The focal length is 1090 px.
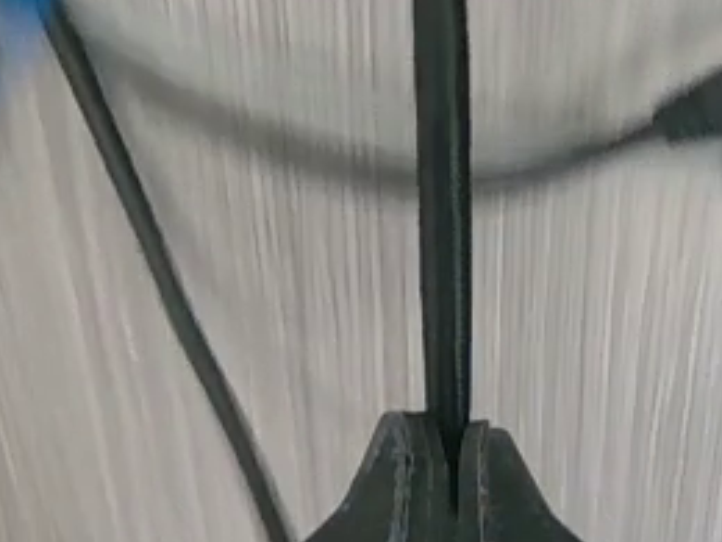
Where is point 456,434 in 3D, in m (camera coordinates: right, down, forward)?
(0.012, 0.020, 0.133)

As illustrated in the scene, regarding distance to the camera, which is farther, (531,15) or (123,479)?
(123,479)

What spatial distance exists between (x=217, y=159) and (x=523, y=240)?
0.274 ft

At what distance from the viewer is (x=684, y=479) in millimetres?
303

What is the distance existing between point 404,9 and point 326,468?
0.149 metres

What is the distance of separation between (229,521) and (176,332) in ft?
0.244

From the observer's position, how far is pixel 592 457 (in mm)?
309

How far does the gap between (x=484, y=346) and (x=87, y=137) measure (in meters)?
0.121

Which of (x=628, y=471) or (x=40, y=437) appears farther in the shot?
(x=40, y=437)

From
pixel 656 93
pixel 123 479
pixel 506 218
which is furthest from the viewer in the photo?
pixel 123 479

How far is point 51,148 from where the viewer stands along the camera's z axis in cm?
30.8

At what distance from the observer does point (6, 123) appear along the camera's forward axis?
0.309 metres

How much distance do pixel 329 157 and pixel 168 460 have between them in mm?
128

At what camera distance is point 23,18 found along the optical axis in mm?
290

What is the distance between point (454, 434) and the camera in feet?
0.437

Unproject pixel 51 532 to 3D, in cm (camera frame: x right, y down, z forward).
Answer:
(-10.8, 9.2, 39.3)

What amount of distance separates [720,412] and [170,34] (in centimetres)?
17.5

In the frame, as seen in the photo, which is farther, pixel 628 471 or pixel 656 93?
pixel 628 471

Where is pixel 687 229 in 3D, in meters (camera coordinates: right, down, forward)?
(0.081, -0.010, 0.265)

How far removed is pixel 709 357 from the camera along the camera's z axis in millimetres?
281

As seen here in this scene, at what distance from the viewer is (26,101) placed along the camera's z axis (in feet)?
0.994

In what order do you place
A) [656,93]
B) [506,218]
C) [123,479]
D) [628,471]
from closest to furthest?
[656,93] < [506,218] < [628,471] < [123,479]

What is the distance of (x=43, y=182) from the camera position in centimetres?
31.6
